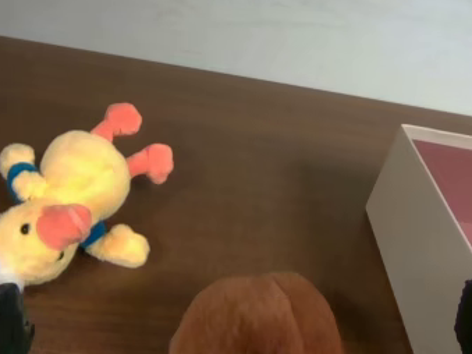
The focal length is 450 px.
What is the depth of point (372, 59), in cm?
62.2
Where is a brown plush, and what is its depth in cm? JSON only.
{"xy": [256, 344], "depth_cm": 18.9}
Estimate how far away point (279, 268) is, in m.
0.34
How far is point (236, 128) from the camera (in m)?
0.50
